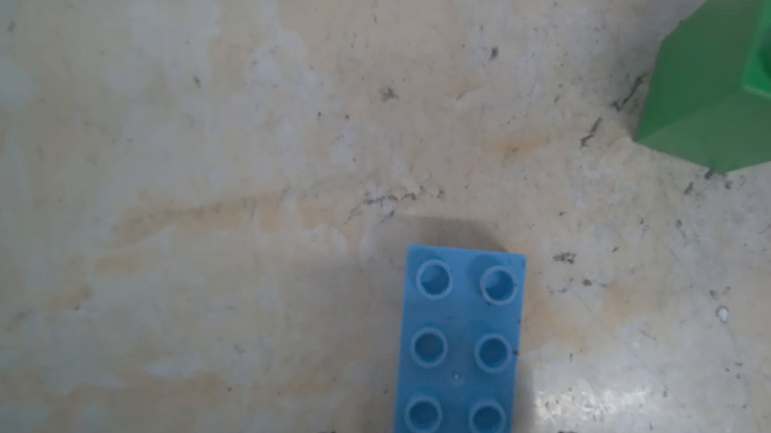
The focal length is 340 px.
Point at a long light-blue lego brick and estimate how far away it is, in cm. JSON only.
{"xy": [463, 287], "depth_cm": 8.7}
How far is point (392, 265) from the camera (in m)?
0.11
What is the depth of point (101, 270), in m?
0.10
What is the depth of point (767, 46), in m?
0.07
